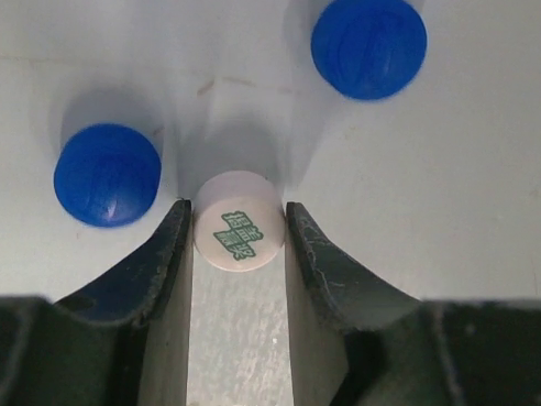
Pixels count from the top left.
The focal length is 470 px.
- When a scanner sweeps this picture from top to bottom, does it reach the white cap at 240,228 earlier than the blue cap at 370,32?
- no
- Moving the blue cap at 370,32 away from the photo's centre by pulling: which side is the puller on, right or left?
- right
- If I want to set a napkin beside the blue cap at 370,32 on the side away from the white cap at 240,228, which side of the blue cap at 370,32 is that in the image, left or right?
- right
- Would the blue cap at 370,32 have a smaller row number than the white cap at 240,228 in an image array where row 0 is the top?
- yes
